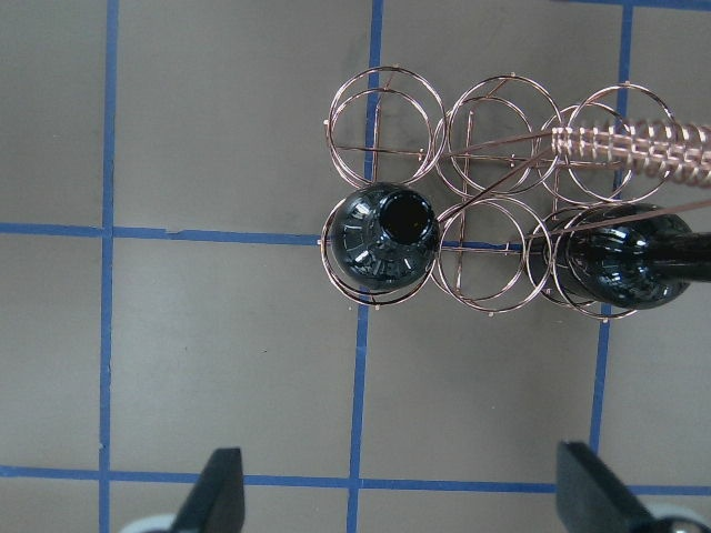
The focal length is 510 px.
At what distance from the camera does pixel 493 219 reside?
49.3 centimetres

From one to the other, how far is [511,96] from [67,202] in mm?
429

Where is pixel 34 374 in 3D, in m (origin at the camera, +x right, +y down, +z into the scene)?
(-0.315, 0.108, 0.491)

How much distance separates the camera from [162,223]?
48.4 centimetres

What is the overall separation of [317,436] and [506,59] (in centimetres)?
40.5

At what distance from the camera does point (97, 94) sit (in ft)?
1.549

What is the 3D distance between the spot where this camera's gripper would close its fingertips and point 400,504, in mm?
398

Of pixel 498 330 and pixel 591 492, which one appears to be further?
pixel 498 330

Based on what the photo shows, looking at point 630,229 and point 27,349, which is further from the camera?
point 27,349

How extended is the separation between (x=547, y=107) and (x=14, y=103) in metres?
0.496

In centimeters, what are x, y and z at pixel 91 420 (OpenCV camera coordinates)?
(-26.2, 15.3, 49.6)

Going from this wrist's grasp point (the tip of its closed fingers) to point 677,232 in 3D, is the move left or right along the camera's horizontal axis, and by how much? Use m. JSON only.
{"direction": "right", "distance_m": 0.178}

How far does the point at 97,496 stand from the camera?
1.649 feet

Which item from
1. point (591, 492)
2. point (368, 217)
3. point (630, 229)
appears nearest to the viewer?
point (591, 492)

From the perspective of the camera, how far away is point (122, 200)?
0.481 meters

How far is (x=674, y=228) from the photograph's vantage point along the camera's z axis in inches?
12.32

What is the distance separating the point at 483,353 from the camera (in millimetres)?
503

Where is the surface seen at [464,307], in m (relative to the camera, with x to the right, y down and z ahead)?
(0.100, 0.043, 0.500)

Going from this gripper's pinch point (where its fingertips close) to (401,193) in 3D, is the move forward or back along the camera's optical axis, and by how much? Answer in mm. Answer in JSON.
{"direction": "forward", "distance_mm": 78}

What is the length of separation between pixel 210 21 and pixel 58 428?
0.413 metres

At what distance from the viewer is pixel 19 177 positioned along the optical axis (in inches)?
18.74

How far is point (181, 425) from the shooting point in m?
0.499

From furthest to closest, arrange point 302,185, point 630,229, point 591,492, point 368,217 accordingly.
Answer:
point 302,185
point 630,229
point 368,217
point 591,492

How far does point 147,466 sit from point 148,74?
37.5cm

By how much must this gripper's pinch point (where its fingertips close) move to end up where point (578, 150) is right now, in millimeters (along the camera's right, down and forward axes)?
(64, -99, 18)

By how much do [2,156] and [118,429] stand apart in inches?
11.01

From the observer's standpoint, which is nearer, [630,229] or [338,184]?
[630,229]
